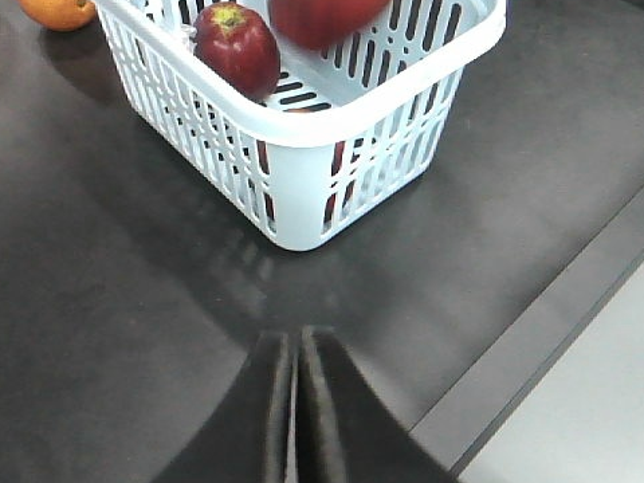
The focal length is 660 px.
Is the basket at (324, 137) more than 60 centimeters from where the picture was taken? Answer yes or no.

no

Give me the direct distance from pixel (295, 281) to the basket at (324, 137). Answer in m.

approx. 0.139 meters

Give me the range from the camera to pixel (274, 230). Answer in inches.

approx. 17.2 inches

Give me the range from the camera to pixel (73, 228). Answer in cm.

approx. 47.3 centimeters

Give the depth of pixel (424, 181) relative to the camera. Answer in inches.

approx. 19.8 inches

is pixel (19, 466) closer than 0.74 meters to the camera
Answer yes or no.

yes

